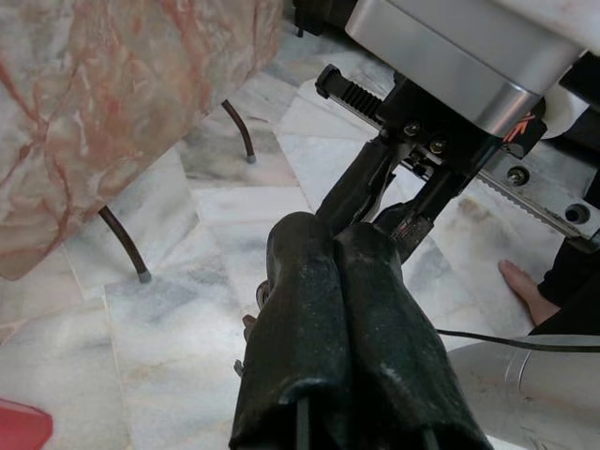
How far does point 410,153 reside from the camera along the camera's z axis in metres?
0.132

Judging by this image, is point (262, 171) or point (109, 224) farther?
point (262, 171)

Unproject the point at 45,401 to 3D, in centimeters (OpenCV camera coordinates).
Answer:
(-49.4, 34.1, 71.3)

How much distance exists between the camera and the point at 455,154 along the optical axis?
123 mm

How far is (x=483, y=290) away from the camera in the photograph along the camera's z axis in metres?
1.100

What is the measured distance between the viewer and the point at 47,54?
48.0 cm

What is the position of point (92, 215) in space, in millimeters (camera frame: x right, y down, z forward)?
(-391, -14, 691)

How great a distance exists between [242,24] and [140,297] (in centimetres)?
67.4

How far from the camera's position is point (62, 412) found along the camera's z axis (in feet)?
2.324

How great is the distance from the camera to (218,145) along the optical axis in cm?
119.5

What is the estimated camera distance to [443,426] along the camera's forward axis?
0.065 m

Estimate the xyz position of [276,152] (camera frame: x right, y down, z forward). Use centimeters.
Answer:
(-9.4, -23.0, 123.6)

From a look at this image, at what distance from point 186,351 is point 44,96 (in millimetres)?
558

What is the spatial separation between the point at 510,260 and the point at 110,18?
1213mm

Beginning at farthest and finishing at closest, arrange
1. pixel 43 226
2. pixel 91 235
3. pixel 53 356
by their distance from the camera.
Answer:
pixel 91 235 > pixel 53 356 > pixel 43 226

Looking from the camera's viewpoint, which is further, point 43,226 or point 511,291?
point 511,291

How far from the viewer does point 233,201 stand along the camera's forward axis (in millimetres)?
1083

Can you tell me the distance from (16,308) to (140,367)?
0.296 meters

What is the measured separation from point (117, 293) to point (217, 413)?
350mm

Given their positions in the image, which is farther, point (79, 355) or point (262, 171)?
point (262, 171)

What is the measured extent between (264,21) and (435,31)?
1001mm

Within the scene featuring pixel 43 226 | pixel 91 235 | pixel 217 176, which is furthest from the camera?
pixel 217 176

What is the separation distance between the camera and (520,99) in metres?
0.086
